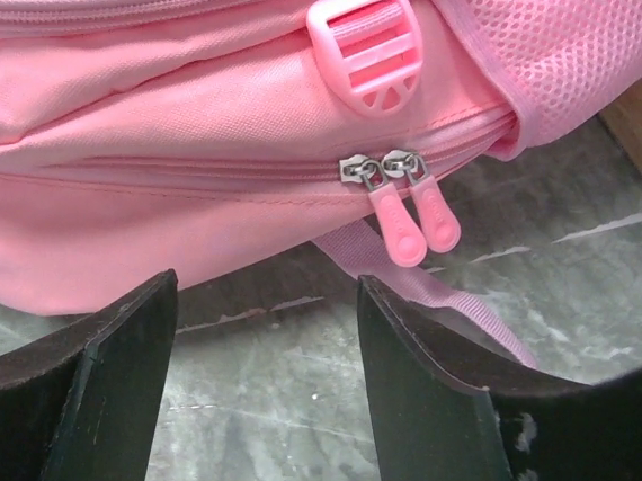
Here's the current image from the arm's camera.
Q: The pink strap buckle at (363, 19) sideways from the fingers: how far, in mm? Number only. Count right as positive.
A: 29
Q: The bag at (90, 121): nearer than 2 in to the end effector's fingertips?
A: nope
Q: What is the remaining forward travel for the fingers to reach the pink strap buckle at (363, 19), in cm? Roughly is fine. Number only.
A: 6
